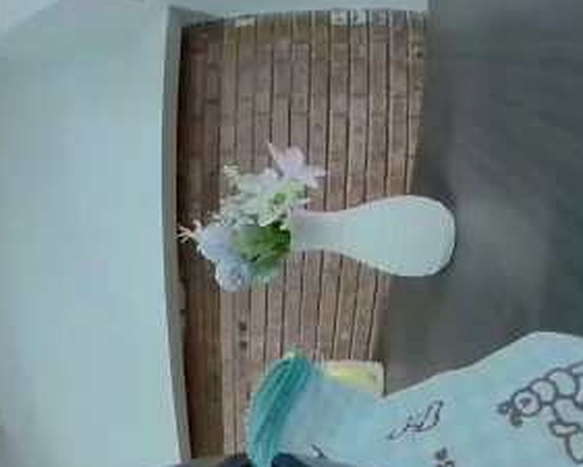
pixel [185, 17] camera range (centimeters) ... 101.3
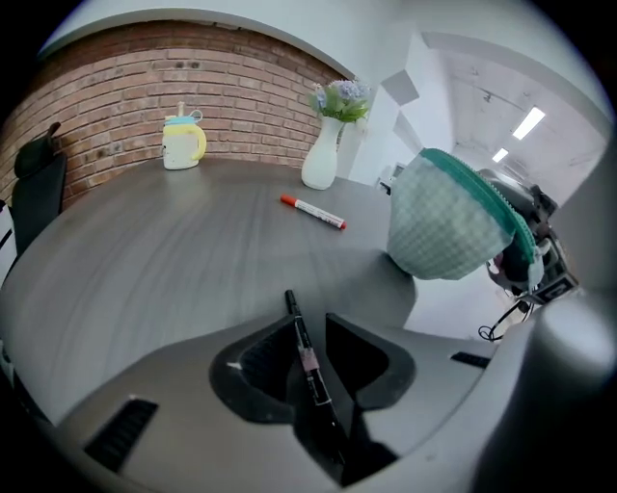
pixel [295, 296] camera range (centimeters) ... 13.9
